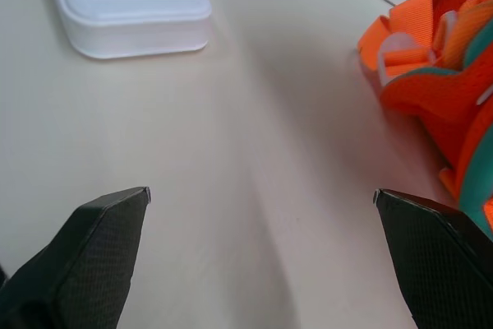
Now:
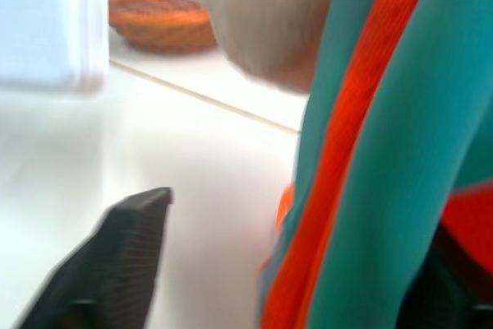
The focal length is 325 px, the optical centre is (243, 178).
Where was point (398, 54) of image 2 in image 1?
out of view
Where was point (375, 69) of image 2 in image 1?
out of view
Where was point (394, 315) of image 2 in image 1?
out of view
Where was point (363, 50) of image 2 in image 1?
out of view
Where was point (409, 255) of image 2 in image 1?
out of view
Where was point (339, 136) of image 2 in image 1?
out of view
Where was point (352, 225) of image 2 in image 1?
out of view
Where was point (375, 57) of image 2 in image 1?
out of view
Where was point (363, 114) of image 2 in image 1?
out of view
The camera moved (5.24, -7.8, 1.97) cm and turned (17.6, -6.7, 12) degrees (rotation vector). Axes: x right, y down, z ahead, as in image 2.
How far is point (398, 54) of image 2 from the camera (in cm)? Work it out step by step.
Match in image 1: out of view, so can't triangulate
Depth ≈ 5.7 cm
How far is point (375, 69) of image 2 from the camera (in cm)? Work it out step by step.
Match in image 1: out of view, so can't triangulate
Depth ≈ 6.2 cm
